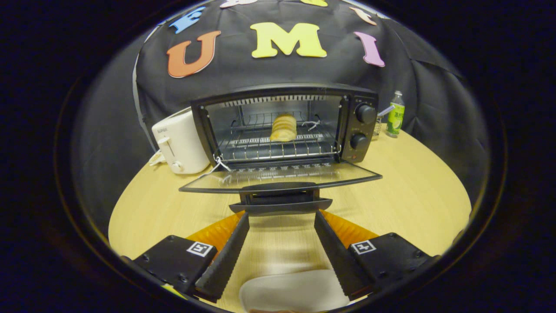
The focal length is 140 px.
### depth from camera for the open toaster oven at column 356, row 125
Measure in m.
0.219

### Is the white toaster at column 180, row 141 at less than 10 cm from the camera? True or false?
false

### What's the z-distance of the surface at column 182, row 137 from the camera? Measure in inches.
9.1

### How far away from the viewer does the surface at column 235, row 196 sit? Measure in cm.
24.6

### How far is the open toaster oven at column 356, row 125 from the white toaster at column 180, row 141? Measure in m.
0.338

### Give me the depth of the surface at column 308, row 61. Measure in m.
0.460

